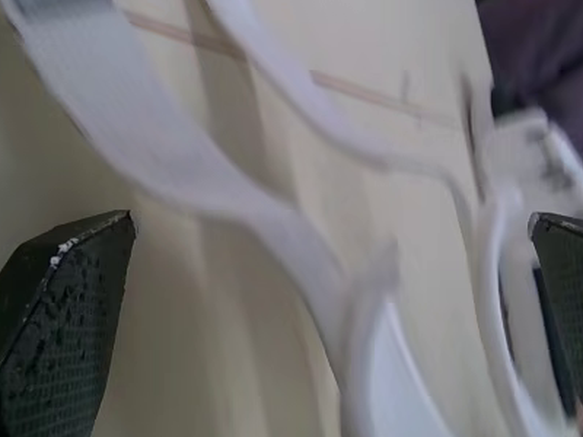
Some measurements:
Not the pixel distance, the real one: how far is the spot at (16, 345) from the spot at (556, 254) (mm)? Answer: 81 millimeters.
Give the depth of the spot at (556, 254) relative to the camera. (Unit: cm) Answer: 9.6 centimeters.
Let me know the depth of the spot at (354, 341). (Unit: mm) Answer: 79 millimeters.
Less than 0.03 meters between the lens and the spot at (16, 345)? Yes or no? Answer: No.
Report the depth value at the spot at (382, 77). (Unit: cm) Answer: 26.6 centimeters.
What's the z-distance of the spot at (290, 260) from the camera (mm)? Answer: 95 millimeters.
